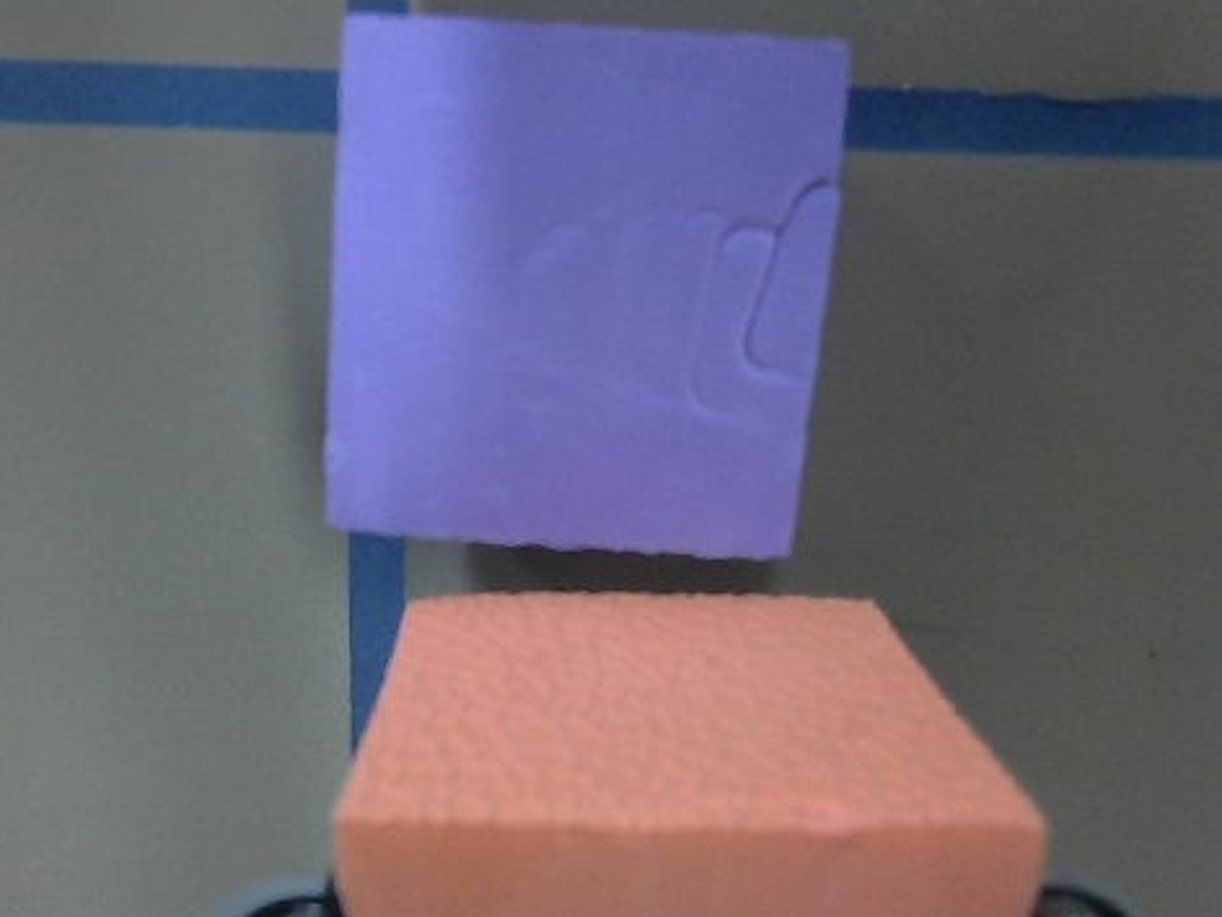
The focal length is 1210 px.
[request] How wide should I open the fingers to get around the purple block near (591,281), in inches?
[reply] I'd say 2.3 inches.
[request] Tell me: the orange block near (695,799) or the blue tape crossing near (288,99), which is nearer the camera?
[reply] The nearer one is the orange block.
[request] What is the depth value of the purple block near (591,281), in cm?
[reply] About 14.2 centimeters.
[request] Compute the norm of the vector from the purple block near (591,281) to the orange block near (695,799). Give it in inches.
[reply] About 2.5 inches apart.
